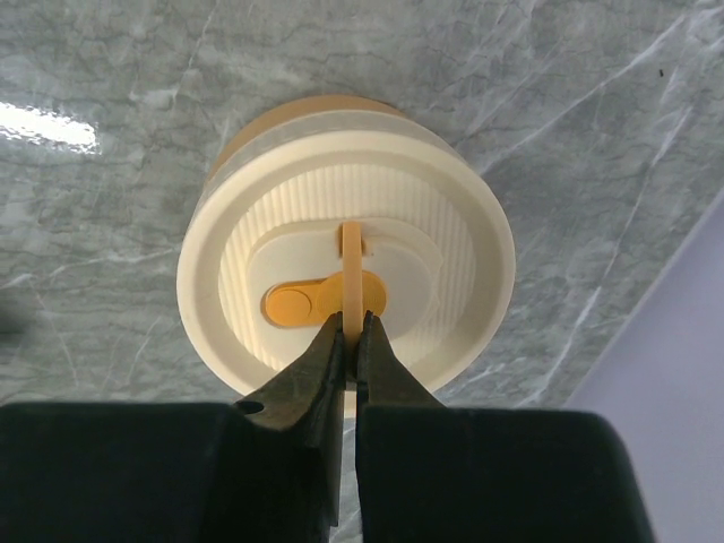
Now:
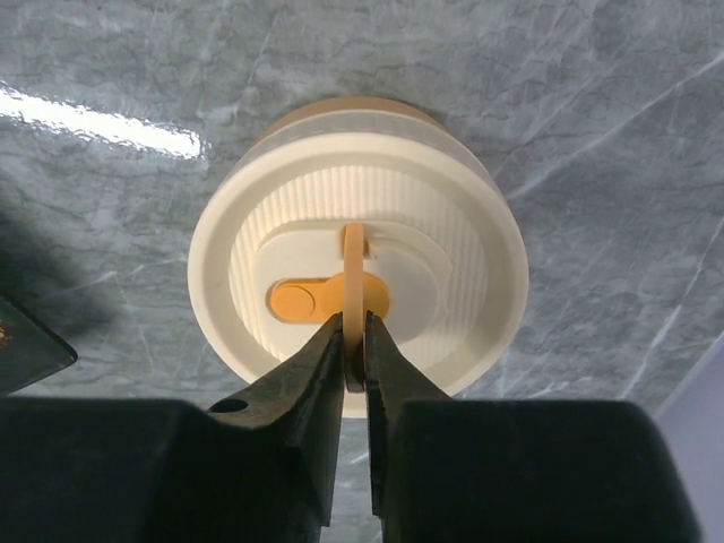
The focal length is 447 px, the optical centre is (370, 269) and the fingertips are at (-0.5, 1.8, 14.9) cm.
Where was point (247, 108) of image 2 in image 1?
[187, 91]
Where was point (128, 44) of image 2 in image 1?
[43, 12]
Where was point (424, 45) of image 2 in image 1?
[375, 34]
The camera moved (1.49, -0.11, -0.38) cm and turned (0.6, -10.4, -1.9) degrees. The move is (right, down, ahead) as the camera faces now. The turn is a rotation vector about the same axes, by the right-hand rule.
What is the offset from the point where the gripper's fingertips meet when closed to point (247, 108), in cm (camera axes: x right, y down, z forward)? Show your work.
Match in image 1: (187, 91)
Lens distortion: small
Without the rotation = (187, 91) rotated by (-0.6, 10.4, 1.9) degrees = (282, 101)
Parallax in x = 282 - 247 = 35 px
Pixels from centre = 282 - 370 = -88 px
Depth = (focal length * move right - pixels from centre * move ahead) / parallax = (447 * 1.49 - (-88) * (-0.38)) / 35 = (666.03 - 33.44) / 35 = 632.59 / 35 = 18.1 cm
Right of the camera = (x - centre x) * depth / focal length = (247 - 370) * 18.1 / 447 = -5.0 cm
Down from the camera = (y - centre y) * depth / focal length = (108 - 269) * 18.1 / 447 = -6.5 cm
Offset = (right, down, depth) - fingertips = (-5.0, -6.5, 18.1) - (-0.5, 1.8, 14.9) = (-4.5, -8.3, 3.2) cm
Between the fingers? no
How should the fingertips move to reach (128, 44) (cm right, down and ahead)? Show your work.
Match in image 1: (43, 12)
Lens distortion: small
Without the rotation = (43, 12) rotated by (-0.6, 10.4, 1.9) degrees = (163, 36)
Parallax in x = 163 - 128 = 35 px
Pixels from centre = 163 - 370 = -207 px
Depth = (focal length * move right - pixels from centre * move ahead) / parallax = (447 * 1.49 - (-207) * (-0.38)) / 35 = (666.03 - 78.66) / 35 = 587.37 / 35 = 16.8 cm
Right of the camera ≈ -9.2 cm
Down from the camera ≈ -8.6 cm
Offset = (right, down, depth) - fingertips = (-9.2, -8.6, 16.8) - (-0.5, 1.8, 14.9) = (-8.7, -10.4, 1.9) cm
Between the fingers? no
